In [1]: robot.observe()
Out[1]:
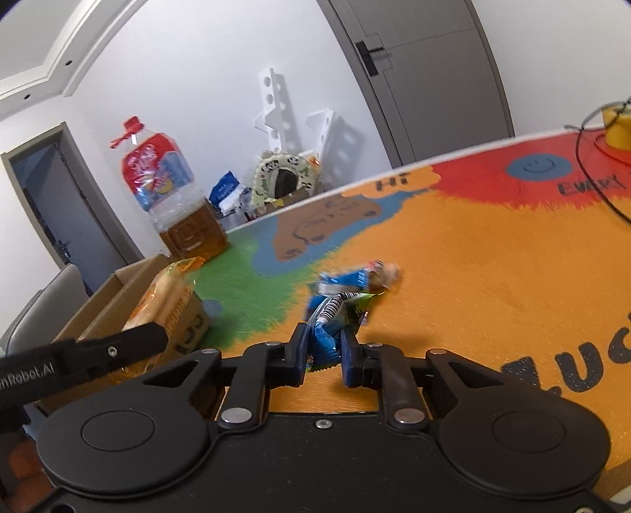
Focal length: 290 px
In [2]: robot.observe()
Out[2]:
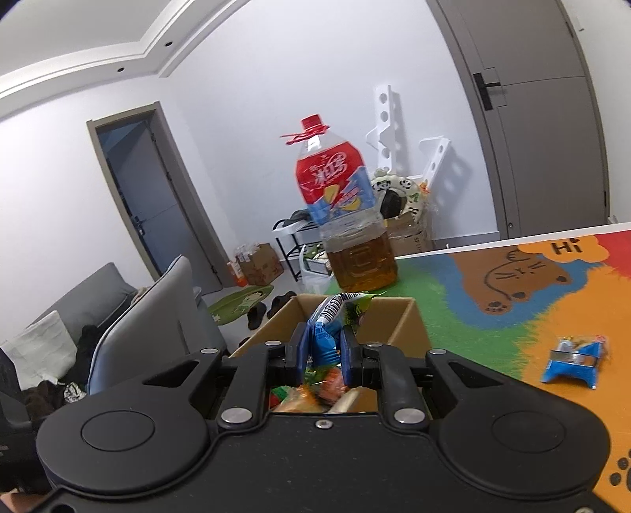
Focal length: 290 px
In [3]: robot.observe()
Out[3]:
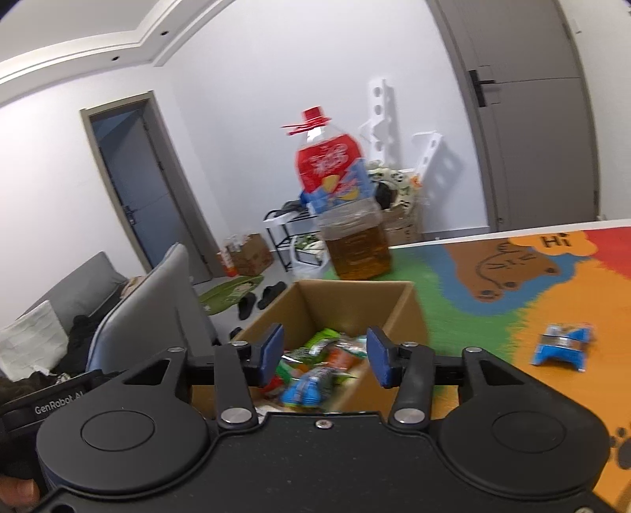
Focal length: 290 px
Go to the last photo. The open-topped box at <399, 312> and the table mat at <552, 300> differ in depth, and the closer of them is the open-topped box.
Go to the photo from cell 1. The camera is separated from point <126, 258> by 2.46 m.
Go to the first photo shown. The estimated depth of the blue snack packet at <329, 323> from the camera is 0.13 m.
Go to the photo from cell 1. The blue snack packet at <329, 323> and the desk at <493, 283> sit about 0.14 m from each other.
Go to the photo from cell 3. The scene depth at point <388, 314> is 0.30 m.
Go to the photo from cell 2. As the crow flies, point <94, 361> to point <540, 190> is 2.10 m.
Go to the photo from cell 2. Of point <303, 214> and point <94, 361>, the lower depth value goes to point <94, 361>.
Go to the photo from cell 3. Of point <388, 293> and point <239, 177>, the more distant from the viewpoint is point <239, 177>.
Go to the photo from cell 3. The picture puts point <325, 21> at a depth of 1.46 m.
